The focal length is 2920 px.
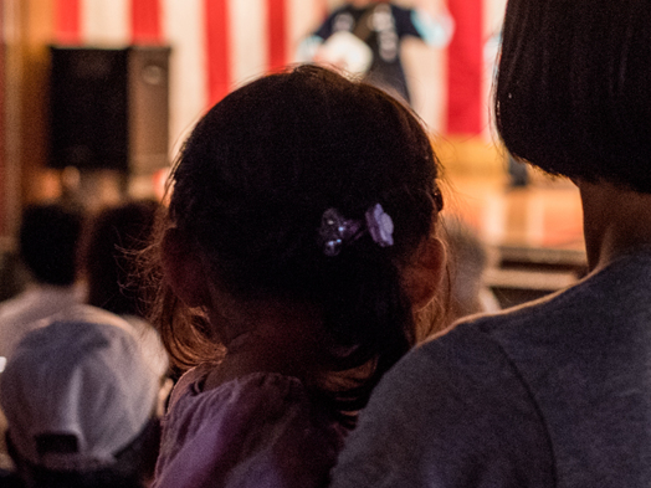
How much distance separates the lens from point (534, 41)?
1.61m

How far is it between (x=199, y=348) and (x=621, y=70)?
0.61m

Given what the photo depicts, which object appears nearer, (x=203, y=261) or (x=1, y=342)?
(x=203, y=261)

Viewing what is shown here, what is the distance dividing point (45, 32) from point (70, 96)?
1.43 ft

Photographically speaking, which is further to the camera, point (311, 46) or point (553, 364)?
point (311, 46)

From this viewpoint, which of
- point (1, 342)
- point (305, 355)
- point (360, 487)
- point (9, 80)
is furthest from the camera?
point (9, 80)

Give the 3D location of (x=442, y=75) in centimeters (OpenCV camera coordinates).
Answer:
(82, -117, 2031)

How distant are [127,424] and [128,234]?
1481mm

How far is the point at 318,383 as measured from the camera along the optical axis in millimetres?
1782

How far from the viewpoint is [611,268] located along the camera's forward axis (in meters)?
1.60

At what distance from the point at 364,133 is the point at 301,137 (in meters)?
0.05

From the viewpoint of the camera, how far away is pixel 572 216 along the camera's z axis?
16291 millimetres

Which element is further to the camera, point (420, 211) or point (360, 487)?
point (420, 211)

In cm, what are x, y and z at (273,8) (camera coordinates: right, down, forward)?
(-33, -152, 1884)

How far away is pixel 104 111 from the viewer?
43.7ft

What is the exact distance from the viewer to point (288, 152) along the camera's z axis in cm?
172

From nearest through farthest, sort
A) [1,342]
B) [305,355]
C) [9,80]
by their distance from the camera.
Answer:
1. [305,355]
2. [1,342]
3. [9,80]

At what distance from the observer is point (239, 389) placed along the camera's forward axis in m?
1.70

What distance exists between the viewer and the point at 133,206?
5.16m

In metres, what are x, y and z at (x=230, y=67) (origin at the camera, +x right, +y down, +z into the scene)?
(-0.58, -1.07, 17.74)

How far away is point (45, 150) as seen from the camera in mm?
13773

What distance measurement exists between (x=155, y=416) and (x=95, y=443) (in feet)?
0.59

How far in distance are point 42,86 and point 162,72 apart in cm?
56
